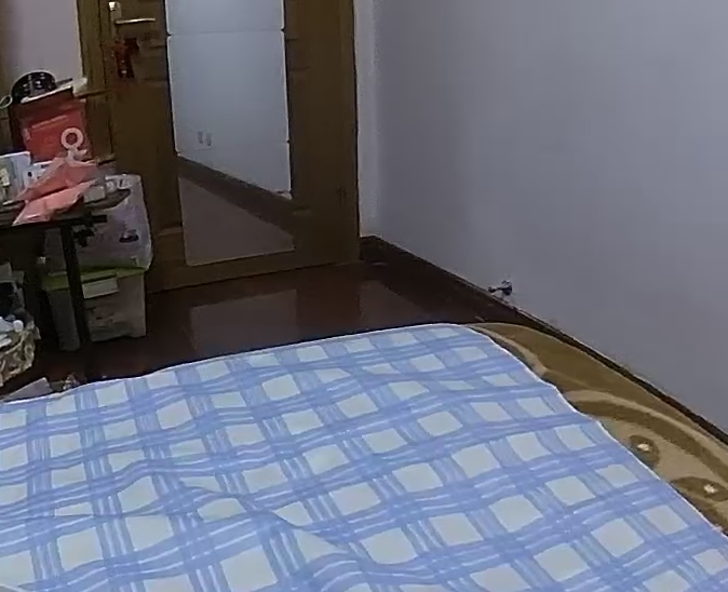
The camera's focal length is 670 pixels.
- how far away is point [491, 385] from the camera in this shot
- The z-distance from the camera to point [491, 385] is 62.0cm.
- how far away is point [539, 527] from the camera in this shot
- The z-distance from the camera to point [539, 527] is 42.7cm.
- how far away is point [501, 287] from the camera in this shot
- The z-distance from the camera to point [501, 287] is 189.7cm.
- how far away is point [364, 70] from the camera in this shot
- The z-distance from the camera to point [364, 70] is 230.7cm.
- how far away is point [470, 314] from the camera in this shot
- The z-distance from the camera to point [470, 314] is 203.4cm.
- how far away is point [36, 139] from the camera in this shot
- The z-distance from the camera to point [36, 139] is 168.5cm.
